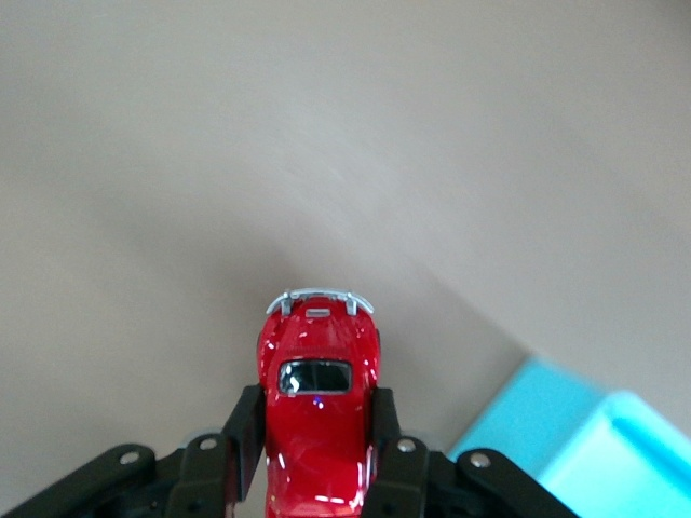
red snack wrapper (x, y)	Not in frame.
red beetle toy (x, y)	(x=319, y=393)
